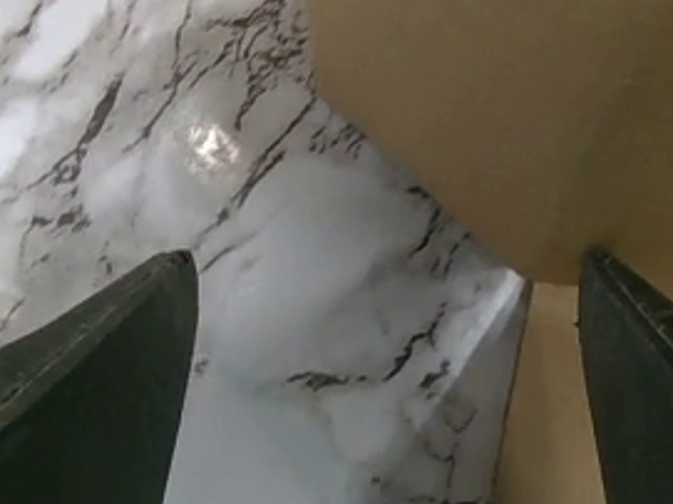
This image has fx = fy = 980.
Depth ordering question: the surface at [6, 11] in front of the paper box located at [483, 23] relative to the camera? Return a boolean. False
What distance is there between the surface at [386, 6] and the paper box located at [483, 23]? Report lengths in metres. 0.020 metres
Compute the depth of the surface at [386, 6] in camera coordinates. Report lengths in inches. 5.1 inches
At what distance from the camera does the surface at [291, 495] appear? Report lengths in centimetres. 17.0 centimetres
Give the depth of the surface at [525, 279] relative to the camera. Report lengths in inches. 7.1 inches
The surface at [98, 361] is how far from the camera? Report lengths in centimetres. 11.1 centimetres
